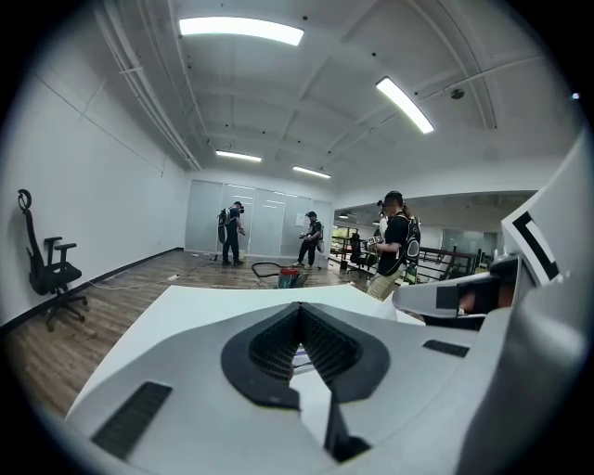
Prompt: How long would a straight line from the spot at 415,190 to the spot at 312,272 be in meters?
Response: Around 3.16 meters, point to point.

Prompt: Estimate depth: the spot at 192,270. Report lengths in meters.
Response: It's about 2.37 meters away.

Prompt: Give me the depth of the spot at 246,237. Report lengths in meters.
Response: 4.43 meters from the camera.

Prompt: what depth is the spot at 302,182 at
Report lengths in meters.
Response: It's about 5.01 meters away.

